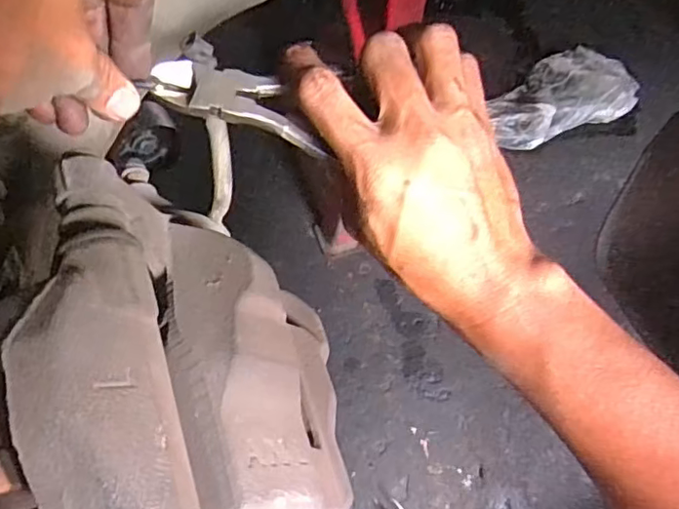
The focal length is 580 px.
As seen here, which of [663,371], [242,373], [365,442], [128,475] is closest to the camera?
[128,475]

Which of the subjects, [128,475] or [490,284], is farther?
[490,284]

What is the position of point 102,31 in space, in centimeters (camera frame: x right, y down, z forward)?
(-10.3, -9.5, 25.9)

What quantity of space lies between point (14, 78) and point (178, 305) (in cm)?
8.7

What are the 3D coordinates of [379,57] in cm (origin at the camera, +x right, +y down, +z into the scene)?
(1.8, -8.8, 27.1)

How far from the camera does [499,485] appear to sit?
60.1 cm

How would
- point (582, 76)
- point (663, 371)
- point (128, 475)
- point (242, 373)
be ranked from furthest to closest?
point (582, 76), point (663, 371), point (242, 373), point (128, 475)

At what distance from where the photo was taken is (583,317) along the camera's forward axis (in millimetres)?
273

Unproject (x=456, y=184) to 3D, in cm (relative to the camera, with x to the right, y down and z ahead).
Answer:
(5.2, -3.0, 26.4)

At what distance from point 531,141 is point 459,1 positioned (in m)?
0.263

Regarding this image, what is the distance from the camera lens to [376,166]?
25.9cm

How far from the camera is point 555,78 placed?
33.13 inches

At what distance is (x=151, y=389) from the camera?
0.152m

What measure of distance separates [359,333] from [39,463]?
548 mm

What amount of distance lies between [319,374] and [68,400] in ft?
0.415

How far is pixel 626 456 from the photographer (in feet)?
0.821

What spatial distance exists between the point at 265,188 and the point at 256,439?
59.1 centimetres

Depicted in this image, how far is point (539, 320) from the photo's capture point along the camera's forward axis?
0.271 metres

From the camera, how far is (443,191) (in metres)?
0.264

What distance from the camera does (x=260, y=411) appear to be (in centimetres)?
18.0

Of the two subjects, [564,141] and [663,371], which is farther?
[564,141]

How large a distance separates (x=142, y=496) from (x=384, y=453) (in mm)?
511

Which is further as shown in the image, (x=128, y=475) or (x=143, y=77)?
(x=143, y=77)
